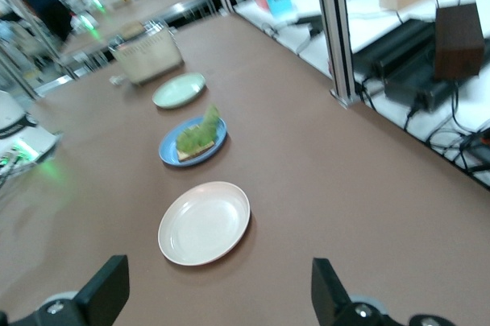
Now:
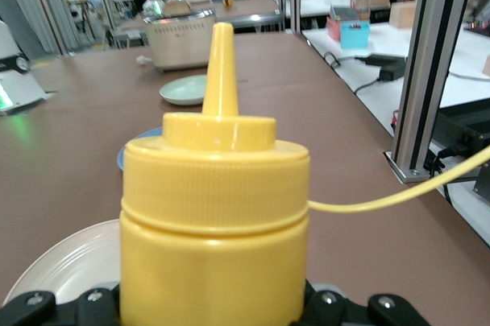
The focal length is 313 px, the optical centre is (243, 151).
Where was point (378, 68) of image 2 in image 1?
[307, 28]
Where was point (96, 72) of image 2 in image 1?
[80, 103]
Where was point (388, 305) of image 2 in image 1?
on the gripper
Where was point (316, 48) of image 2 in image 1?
[253, 23]
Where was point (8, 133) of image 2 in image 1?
[54, 175]
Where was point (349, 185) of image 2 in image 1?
[316, 120]
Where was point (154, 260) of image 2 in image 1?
moved
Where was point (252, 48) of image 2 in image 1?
[201, 39]
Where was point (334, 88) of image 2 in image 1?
[282, 55]
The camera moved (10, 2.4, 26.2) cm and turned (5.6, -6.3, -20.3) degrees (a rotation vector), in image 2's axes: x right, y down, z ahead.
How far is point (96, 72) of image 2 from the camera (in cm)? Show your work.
In image 1: (80, 103)
Lens distortion: small
With the camera's turn undone = (80, 103) rotated by (-5.6, 6.3, 20.3) degrees = (143, 91)
Parallax in x = 143 - 96 = 47 px
Pixels from centre = 143 - 243 = -100 px
Depth = (focal length * move right - pixels from centre * move ahead) / parallax = (313 * 10 - (-100) * 26.2) / 47 = (3130 - (-2620)) / 47 = 5750 / 47 = 122.3 cm
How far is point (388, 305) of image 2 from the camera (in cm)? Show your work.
In image 1: it moves with the camera, so can't triangulate
Depth by eye: about 10.0 cm
